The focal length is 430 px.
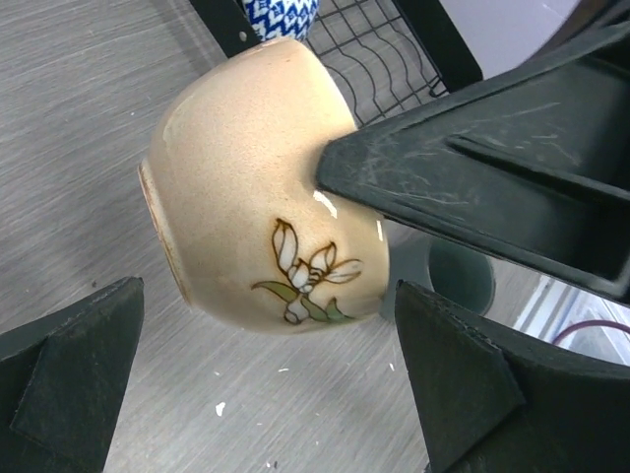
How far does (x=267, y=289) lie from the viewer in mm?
124

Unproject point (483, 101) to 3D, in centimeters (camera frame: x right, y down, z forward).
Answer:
(4.2, -3.4, 11.2)

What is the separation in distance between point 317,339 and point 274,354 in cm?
4.7

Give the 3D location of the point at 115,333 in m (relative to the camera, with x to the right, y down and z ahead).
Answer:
(-0.058, 0.028, 0.119)

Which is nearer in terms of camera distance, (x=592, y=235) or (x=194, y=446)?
(x=592, y=235)

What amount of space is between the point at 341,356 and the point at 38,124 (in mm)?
326

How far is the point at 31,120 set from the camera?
1.010ft

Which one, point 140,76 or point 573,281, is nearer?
point 573,281

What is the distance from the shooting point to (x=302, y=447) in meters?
0.363

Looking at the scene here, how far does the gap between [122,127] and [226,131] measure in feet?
0.891

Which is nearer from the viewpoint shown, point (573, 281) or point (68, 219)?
point (573, 281)

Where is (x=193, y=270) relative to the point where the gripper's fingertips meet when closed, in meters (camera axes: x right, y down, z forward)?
(-0.020, -0.009, -0.024)

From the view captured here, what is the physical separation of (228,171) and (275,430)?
0.295 meters

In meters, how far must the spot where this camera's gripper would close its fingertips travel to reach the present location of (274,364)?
0.239

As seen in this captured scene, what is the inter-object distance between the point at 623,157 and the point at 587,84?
0.069 ft

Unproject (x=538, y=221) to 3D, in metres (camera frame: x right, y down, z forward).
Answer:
(0.058, -0.004, 0.116)

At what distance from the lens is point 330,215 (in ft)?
0.391

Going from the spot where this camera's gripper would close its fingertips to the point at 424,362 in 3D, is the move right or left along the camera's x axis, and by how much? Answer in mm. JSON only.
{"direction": "right", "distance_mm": 48}

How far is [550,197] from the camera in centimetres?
11.6

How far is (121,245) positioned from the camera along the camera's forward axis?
12.67 inches

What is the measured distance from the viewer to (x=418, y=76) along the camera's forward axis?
54.0 cm

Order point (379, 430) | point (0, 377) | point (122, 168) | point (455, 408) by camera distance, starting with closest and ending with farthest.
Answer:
point (0, 377)
point (455, 408)
point (122, 168)
point (379, 430)

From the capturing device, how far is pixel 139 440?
0.295m

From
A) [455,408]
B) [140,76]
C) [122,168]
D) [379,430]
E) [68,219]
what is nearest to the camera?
[455,408]

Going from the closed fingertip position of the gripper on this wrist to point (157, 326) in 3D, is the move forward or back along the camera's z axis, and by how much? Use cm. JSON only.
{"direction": "forward", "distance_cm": 17.4}

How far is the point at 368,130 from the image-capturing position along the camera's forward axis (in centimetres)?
11.0

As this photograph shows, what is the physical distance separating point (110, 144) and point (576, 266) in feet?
1.096
